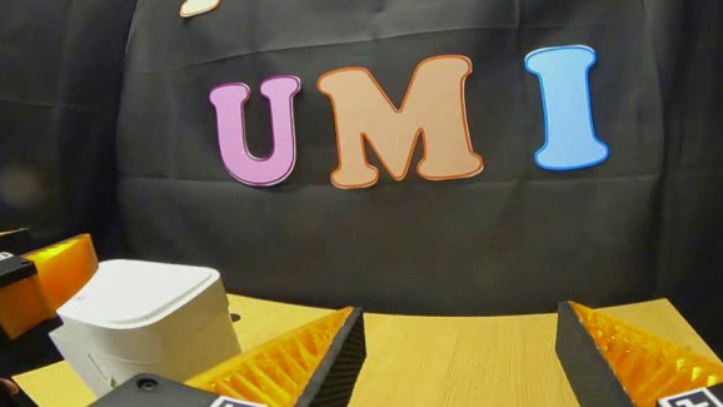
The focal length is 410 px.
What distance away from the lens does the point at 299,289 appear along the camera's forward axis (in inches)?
38.94

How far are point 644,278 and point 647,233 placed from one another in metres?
0.11

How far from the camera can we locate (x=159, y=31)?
113.9 cm

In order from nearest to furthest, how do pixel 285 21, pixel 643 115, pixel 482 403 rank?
pixel 482 403, pixel 643 115, pixel 285 21

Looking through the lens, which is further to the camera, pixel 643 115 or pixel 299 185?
pixel 299 185

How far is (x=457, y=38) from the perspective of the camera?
0.80 metres

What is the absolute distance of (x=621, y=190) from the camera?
706 mm

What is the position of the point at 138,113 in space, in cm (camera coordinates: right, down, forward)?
(-74.9, -30.2, 117.9)

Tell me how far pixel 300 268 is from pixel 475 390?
22.12 inches

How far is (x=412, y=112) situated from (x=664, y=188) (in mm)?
570

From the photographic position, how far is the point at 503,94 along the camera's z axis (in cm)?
77.9

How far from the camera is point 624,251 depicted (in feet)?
2.34

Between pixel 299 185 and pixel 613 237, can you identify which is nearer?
pixel 613 237

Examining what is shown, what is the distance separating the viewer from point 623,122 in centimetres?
69.3

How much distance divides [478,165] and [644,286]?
1.545ft

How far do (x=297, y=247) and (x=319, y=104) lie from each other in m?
0.38

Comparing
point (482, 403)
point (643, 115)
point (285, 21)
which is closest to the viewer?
point (482, 403)

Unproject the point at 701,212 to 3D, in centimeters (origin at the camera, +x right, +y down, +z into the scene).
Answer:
(69.7, 4.2, 64.5)

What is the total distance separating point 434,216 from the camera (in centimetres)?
85.2

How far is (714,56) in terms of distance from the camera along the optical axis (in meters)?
0.59

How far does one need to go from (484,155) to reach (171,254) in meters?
0.95

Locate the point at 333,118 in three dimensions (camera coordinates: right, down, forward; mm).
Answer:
(-67, -217, 918)

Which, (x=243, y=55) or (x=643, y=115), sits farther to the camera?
(x=243, y=55)
